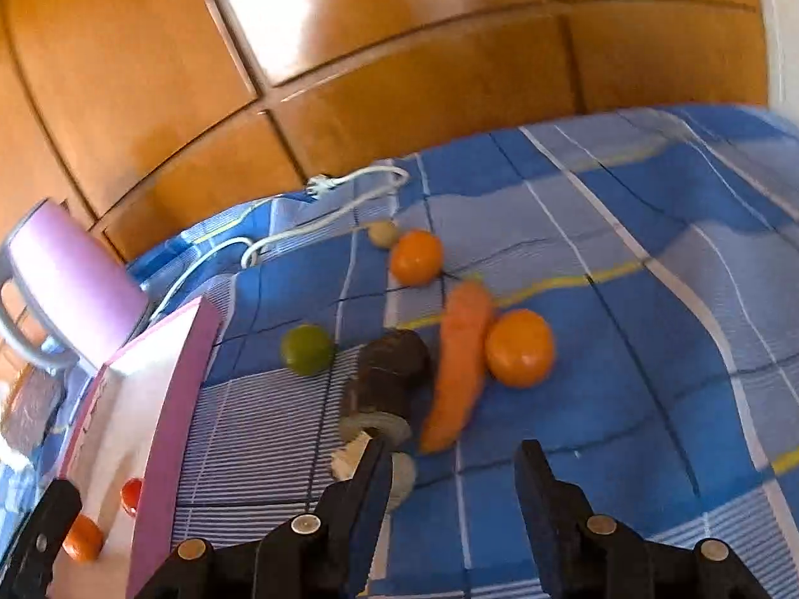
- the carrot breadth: 0.9 inches
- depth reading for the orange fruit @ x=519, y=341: 7.0 inches
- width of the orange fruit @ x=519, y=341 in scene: 1.3 inches
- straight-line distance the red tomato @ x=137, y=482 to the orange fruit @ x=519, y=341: 10.1 inches
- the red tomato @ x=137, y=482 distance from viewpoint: 7.2 inches
